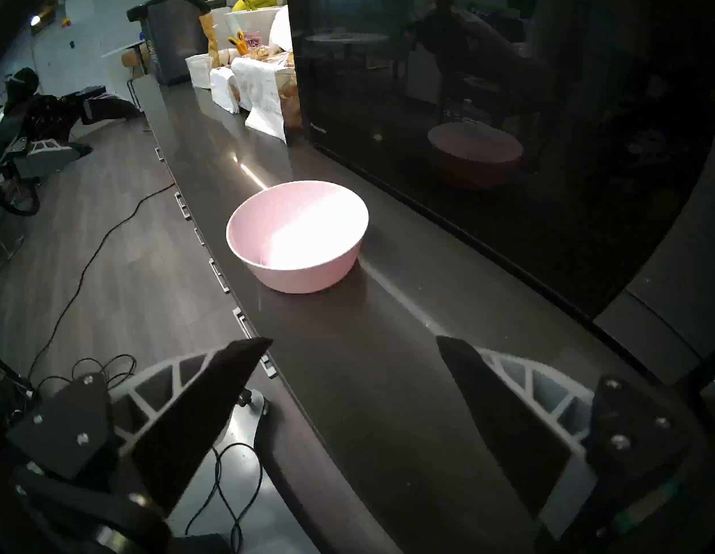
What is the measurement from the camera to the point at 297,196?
271 mm

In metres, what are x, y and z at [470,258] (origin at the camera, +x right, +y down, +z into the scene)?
(0.107, -0.018, 0.260)

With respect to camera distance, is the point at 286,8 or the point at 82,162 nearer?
the point at 286,8

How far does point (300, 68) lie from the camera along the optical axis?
330 millimetres

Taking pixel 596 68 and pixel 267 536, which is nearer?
pixel 596 68

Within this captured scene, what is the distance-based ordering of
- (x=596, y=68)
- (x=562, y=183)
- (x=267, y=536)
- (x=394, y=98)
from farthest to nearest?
(x=267, y=536)
(x=394, y=98)
(x=562, y=183)
(x=596, y=68)

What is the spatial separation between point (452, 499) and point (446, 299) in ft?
0.462

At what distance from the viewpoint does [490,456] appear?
0.154 meters

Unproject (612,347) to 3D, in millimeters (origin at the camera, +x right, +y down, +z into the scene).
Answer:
(204, 57, 192)

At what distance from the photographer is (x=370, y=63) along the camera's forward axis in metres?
0.242

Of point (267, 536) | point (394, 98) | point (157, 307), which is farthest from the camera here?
point (157, 307)

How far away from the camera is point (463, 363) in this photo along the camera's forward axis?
0.094m

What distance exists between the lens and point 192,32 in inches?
30.58

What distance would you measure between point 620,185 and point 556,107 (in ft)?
0.199

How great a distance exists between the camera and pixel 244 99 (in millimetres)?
504

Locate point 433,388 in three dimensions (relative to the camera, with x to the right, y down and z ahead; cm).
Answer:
(5.1, 7.5, 18.4)

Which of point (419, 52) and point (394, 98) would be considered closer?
point (419, 52)

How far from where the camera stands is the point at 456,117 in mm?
207

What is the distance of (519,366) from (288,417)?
1018 mm

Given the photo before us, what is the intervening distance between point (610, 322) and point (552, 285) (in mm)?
52

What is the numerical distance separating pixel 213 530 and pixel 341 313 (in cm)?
91.4

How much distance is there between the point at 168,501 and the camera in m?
0.055

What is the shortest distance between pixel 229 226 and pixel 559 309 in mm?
287
